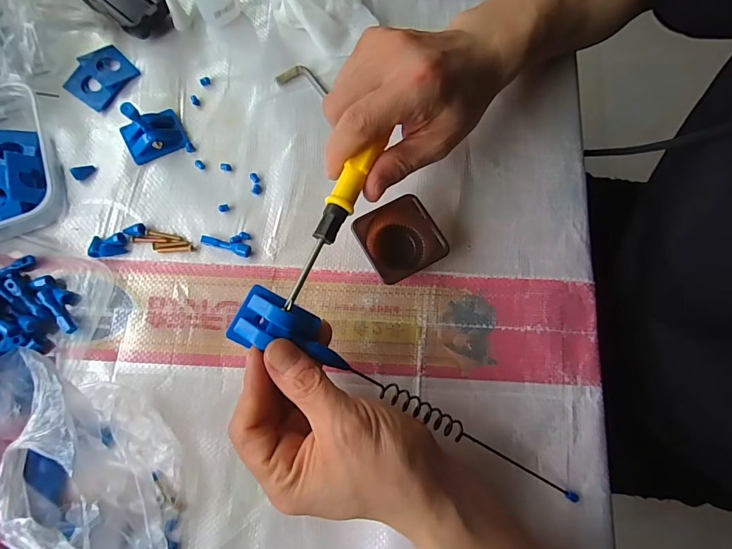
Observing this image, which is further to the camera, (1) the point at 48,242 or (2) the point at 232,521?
(1) the point at 48,242

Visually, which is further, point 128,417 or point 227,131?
point 227,131

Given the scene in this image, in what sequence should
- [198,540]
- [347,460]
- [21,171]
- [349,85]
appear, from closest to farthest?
1. [347,460]
2. [349,85]
3. [198,540]
4. [21,171]

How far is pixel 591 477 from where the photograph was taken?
27.1 centimetres

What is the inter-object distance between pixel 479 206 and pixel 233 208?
19.2cm

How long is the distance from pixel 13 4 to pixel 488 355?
437 mm

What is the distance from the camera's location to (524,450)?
0.882 feet

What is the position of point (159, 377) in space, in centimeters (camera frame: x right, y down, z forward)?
(-14.6, 7.3, 28.2)

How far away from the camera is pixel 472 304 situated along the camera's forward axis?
0.29 metres

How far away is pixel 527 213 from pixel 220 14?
0.30 meters

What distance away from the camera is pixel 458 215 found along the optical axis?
1.031 ft

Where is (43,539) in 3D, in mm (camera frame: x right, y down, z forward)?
(-167, 137, 204)

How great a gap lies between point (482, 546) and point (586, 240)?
0.22m

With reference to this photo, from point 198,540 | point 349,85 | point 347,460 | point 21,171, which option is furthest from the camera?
point 21,171

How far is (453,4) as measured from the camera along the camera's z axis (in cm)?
36.3

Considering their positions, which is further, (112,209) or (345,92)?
(112,209)

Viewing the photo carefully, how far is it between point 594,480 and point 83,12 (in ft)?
1.76

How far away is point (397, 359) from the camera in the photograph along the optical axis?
28.5 cm

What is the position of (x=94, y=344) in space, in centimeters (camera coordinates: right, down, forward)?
(-19.5, 5.0, 28.5)

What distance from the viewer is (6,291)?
27.6 centimetres

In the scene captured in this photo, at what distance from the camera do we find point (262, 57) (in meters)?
0.35

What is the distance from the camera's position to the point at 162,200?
1.013 feet

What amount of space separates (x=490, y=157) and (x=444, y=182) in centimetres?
4.4
